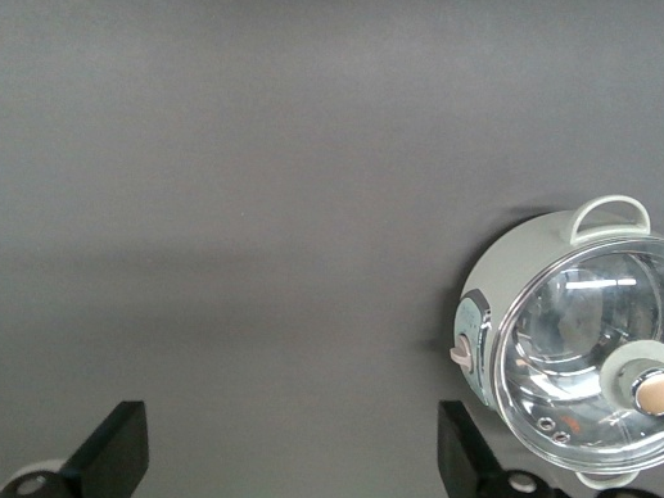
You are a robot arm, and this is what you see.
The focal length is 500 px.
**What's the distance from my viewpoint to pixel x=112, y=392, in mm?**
It's about 618mm away.

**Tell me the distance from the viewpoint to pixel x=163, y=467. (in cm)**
Roughly 64.9cm.

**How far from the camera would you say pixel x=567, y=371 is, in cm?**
57.1cm or so.

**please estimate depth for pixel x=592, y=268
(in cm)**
Depth: 54.9cm.

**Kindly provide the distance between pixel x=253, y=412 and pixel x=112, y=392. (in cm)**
Somewhere around 18.0cm.

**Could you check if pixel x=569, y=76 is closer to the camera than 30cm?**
Nope.

